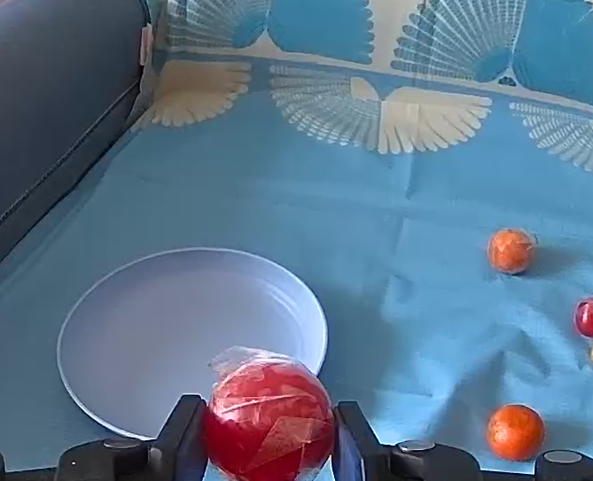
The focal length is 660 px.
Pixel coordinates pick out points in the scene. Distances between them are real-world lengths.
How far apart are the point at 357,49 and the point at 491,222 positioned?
0.297 metres

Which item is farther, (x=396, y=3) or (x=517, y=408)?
(x=396, y=3)

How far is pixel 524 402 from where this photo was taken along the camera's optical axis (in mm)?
436

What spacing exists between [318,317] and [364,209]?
173 millimetres

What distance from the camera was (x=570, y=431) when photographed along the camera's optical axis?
41.1 cm

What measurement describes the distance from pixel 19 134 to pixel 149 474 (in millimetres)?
553

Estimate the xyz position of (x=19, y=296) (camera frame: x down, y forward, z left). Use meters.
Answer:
(0.044, 0.506, 0.224)

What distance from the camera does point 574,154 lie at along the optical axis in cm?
68.0

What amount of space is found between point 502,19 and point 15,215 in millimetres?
568

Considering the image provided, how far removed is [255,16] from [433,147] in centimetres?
27.1

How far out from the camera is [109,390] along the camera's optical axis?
442 millimetres

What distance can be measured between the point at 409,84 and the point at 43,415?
22.14 inches

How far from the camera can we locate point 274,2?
0.763 meters

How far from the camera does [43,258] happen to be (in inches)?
21.51

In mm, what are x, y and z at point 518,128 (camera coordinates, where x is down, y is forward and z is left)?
(-128, 718, -251)

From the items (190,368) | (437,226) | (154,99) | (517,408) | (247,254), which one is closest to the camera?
(517,408)

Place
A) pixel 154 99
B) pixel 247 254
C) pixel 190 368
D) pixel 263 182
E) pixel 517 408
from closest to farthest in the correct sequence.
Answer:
pixel 517 408 < pixel 190 368 < pixel 247 254 < pixel 263 182 < pixel 154 99

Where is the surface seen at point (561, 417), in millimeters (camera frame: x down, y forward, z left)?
(121, 424, -185)

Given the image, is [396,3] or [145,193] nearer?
[145,193]

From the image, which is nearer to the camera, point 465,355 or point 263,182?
point 465,355

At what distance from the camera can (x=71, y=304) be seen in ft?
1.661

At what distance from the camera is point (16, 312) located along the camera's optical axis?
0.491m

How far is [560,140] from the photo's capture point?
2.295 feet
